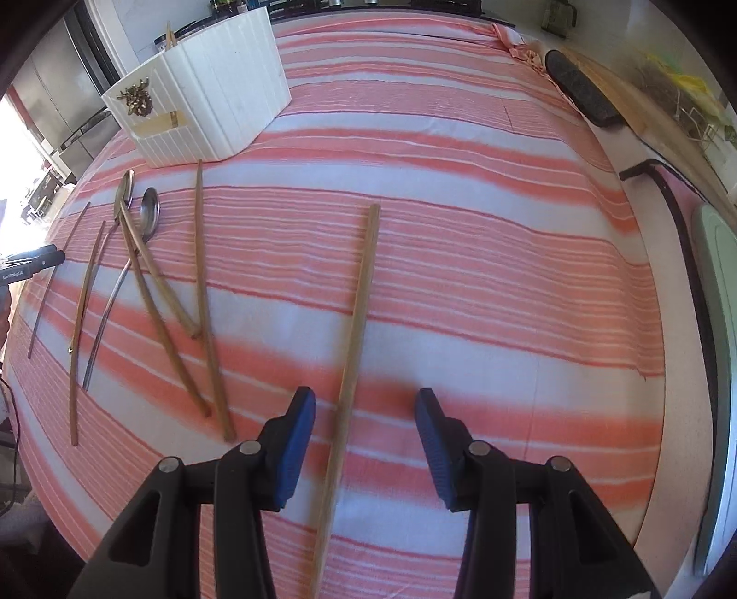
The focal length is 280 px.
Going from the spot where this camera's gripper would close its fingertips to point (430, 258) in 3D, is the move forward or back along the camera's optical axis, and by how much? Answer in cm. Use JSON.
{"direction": "forward", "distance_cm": 2.1}

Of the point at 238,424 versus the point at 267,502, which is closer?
the point at 267,502

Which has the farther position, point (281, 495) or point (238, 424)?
point (238, 424)

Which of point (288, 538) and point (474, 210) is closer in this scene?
point (288, 538)

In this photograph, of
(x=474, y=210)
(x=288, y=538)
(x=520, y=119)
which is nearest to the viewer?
(x=288, y=538)

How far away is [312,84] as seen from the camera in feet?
0.808

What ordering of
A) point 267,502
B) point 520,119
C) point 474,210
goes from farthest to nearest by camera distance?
point 520,119, point 474,210, point 267,502

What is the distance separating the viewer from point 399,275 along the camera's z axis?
148 mm

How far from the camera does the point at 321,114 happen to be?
214mm

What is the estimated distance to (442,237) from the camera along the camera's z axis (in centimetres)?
15.4

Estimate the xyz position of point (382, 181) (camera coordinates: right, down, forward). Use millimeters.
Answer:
(12, -91, 174)

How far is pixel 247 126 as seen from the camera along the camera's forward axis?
196 mm

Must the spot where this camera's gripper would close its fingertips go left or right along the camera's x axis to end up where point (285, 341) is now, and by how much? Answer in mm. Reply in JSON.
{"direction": "left", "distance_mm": 41}

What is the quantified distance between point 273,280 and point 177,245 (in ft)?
0.315

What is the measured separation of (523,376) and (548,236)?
0.095m

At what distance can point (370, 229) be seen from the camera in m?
0.161

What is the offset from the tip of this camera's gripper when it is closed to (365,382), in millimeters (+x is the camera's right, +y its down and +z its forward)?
(0, -6, 2)

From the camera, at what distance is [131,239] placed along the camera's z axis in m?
0.184

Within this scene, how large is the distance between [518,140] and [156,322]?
31.3cm

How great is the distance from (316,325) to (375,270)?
4.3 cm

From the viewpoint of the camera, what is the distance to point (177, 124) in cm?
16.1

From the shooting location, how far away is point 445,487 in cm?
7.1

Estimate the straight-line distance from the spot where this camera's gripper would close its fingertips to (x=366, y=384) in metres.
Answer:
0.005

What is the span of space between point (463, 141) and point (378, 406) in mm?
204

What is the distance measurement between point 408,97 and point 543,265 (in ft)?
0.688

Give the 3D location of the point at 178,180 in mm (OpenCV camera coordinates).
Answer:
(-178, -132, 205)

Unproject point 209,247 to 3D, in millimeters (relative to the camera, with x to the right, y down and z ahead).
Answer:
(-105, -49, 169)
